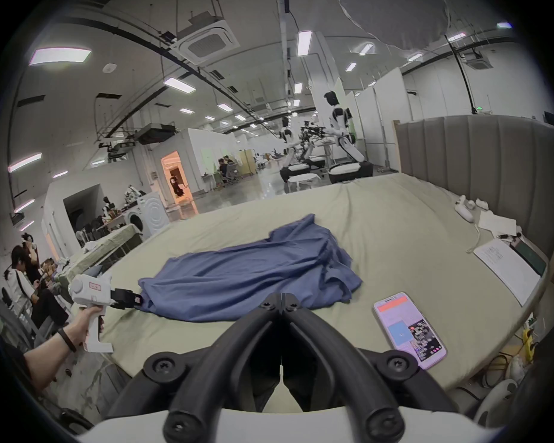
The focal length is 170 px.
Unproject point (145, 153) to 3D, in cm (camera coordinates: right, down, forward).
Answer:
(-614.8, -320.7, 603.0)

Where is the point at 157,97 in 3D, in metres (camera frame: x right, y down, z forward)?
(-5.371, -5.562, 5.033)

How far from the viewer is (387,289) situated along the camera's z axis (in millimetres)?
262

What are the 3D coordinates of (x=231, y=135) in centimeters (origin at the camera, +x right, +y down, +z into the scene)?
(-227.7, -424.5, 756.9)

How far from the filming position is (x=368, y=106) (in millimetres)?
2740

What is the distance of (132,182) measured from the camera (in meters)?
5.782

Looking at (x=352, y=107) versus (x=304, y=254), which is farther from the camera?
(x=352, y=107)

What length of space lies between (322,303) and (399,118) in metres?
3.086

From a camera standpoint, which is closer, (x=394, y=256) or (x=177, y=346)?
(x=177, y=346)

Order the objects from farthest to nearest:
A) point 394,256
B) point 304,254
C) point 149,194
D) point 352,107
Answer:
point 352,107 → point 149,194 → point 304,254 → point 394,256

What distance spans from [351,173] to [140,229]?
3554mm

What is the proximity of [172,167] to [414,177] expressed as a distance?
28.787 ft

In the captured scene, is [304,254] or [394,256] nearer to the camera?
[394,256]

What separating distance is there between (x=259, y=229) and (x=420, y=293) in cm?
59.0

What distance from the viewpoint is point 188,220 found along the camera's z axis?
1.210 meters

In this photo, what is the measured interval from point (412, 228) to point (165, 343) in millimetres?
695

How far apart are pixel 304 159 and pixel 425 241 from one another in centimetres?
501.1

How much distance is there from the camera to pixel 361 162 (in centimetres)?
234.2

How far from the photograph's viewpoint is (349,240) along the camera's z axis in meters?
0.451

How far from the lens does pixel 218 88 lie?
4588 millimetres

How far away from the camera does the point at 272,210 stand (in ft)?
2.856

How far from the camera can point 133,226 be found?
5.492 ft

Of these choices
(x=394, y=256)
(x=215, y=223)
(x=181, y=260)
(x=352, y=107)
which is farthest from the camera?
(x=352, y=107)
